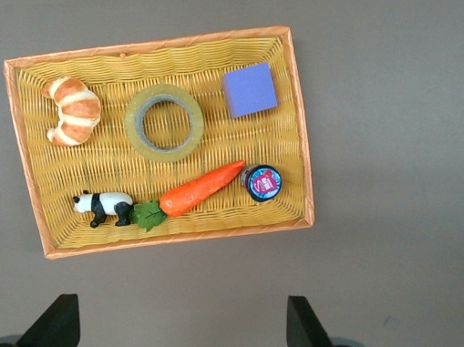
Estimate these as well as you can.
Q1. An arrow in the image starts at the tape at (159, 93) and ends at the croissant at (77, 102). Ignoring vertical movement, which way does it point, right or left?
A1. left

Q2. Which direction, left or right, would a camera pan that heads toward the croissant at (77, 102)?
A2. left

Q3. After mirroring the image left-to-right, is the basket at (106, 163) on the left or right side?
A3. right

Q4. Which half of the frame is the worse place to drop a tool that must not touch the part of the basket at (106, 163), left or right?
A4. left

